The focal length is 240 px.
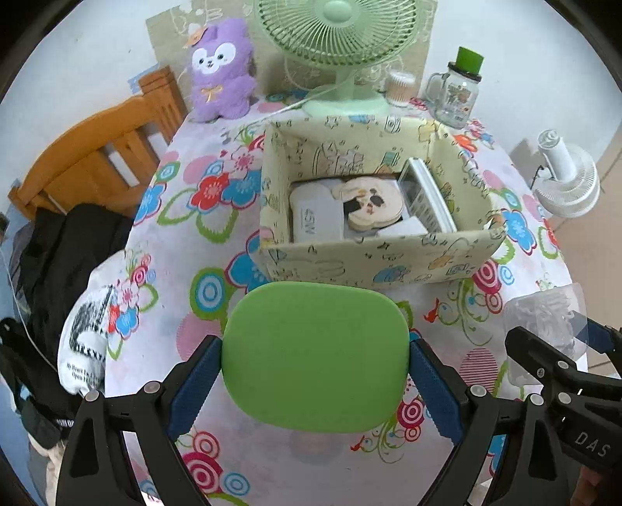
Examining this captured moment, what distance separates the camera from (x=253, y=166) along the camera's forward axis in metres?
0.318

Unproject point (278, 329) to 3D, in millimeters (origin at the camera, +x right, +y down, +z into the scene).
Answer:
(-17, 27, 109)

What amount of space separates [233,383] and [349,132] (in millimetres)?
245

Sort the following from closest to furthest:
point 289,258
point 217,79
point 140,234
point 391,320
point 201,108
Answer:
1. point 391,320
2. point 289,258
3. point 140,234
4. point 217,79
5. point 201,108

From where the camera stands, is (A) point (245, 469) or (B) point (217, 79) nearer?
(A) point (245, 469)

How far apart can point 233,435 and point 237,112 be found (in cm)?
51.4

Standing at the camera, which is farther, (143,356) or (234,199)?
(234,199)

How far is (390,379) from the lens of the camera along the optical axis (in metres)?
0.101

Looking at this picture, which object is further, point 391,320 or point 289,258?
point 289,258

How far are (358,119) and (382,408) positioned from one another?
249mm

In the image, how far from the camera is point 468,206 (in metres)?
0.194

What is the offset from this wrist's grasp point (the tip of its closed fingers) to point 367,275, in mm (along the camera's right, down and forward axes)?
(43, -32, 56)

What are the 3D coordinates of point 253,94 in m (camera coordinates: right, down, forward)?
(-0.141, -0.412, 0.432)

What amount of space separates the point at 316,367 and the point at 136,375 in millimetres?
236

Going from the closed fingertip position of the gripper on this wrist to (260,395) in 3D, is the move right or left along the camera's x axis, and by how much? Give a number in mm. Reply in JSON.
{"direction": "left", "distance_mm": 25}

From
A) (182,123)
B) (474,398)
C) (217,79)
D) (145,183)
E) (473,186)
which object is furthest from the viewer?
(145,183)

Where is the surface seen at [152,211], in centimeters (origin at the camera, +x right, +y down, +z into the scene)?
(-24.3, -9.2, 29.3)

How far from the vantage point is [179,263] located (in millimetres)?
254

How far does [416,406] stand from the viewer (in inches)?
7.38

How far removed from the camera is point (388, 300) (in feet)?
0.373

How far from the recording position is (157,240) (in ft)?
0.885

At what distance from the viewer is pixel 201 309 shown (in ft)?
0.759

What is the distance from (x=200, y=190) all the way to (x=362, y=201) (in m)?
0.227

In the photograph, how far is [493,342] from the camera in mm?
207

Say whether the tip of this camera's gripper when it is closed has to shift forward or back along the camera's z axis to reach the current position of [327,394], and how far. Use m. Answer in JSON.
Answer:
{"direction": "back", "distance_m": 0.030}

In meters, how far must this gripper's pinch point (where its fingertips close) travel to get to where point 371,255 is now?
0.066

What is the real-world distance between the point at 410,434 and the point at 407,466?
3.7cm
